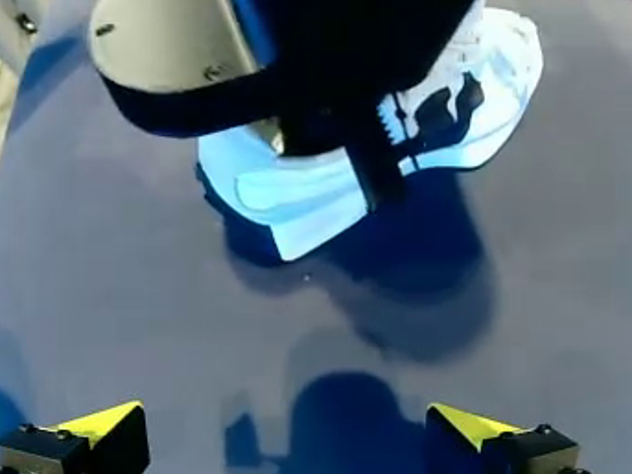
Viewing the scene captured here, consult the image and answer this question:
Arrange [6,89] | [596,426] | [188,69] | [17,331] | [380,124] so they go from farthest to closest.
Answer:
[6,89] → [17,331] → [596,426] → [380,124] → [188,69]

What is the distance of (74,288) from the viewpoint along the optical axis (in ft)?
0.861

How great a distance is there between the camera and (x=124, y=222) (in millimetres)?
277

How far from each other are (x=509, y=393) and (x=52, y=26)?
66.0 cm

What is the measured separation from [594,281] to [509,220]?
85 mm

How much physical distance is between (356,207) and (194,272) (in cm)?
11.9

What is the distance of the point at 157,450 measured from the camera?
220 mm

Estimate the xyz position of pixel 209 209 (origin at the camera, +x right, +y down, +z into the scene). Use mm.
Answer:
(-77, -21, 275)

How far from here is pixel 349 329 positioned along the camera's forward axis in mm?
241

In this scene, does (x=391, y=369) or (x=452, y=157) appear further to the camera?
(x=452, y=157)

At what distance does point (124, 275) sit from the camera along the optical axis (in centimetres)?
26.3

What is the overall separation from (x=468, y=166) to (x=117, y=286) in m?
0.276

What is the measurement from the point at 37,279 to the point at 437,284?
31.8 centimetres

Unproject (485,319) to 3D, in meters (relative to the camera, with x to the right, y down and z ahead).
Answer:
(0.113, 0.053, 0.236)

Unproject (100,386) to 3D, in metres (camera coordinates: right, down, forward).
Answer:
(-0.157, 0.108, 0.237)

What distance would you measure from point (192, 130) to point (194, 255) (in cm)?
16.6

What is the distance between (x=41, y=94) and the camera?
0.342m

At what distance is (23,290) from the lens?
266mm

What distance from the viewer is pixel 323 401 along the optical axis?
22.7 cm

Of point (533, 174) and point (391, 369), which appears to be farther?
point (533, 174)

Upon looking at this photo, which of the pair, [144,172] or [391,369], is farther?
[144,172]

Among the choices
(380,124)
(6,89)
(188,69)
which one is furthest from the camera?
(6,89)

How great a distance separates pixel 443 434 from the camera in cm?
9.6
